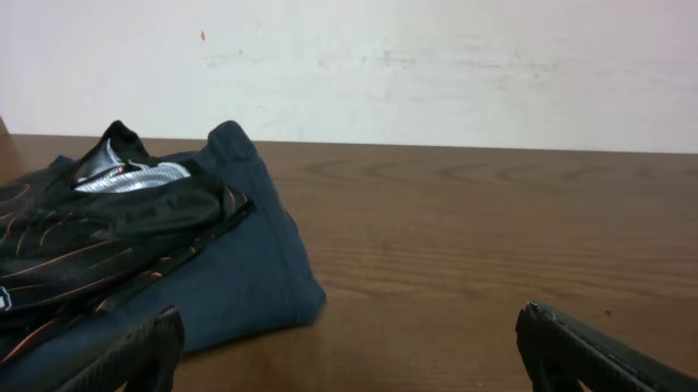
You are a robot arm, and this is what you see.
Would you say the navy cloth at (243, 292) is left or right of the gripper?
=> left
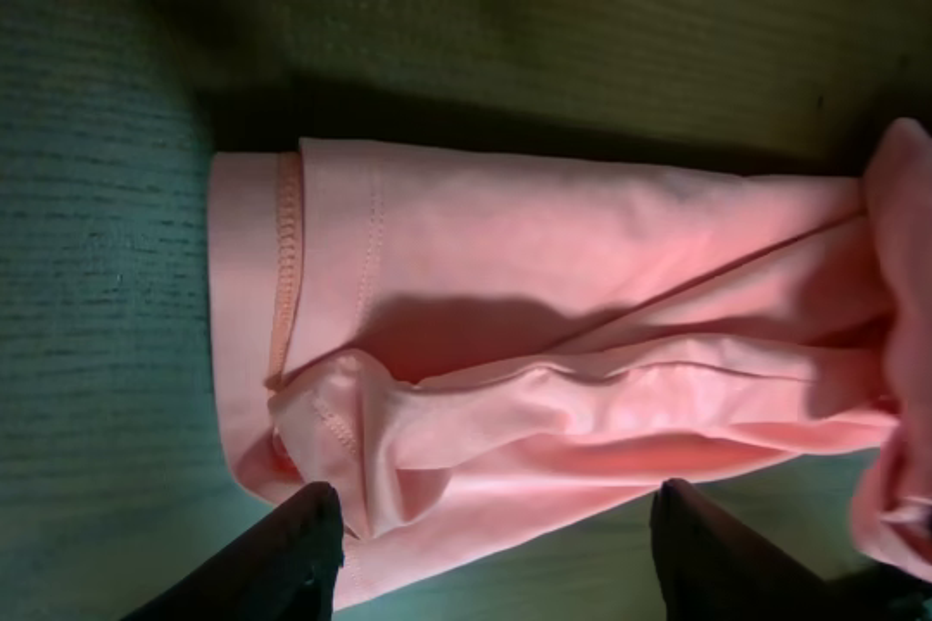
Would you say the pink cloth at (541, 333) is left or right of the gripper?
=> right
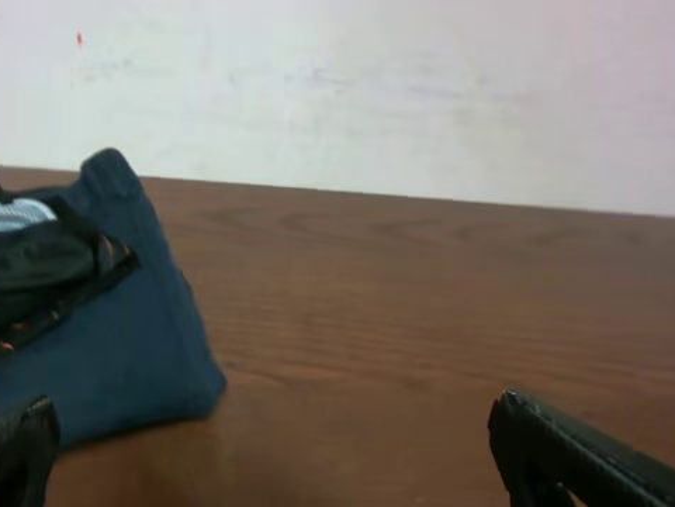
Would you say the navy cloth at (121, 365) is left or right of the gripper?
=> left
